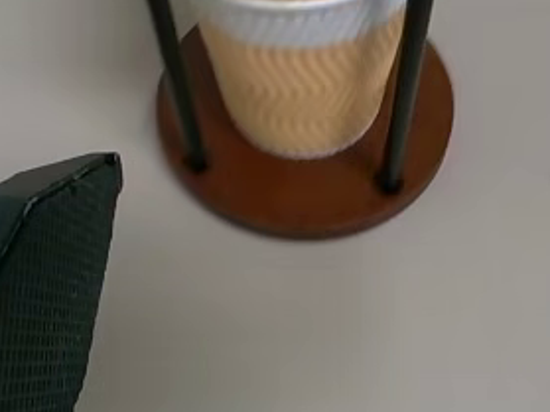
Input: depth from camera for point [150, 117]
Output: 10.7 in.
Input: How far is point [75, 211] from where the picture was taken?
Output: 3.5 in.
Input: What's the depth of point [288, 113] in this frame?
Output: 8.7 in.
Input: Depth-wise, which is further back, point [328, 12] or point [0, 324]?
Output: Point [328, 12].
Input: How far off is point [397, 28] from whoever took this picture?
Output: 8.0 in.
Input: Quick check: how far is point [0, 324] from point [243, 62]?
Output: 5.8 in.
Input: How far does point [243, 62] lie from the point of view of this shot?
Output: 8.2 in.
